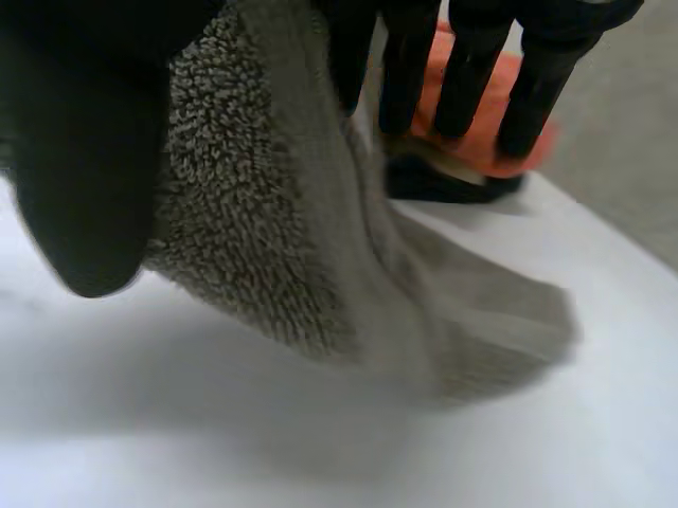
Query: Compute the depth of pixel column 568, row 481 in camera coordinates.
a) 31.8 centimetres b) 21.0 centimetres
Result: b
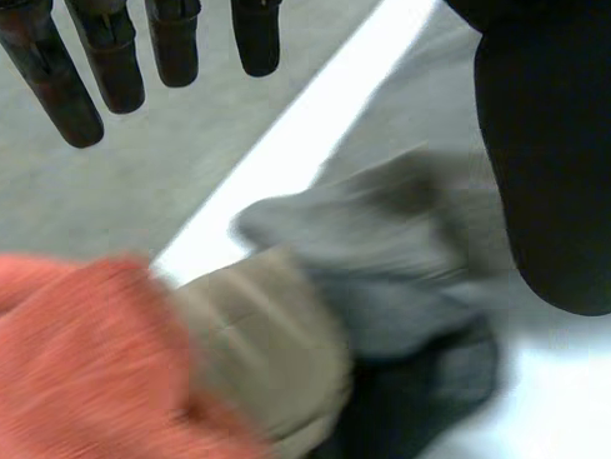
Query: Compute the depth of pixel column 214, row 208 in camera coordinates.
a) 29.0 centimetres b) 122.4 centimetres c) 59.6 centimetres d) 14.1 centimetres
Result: c
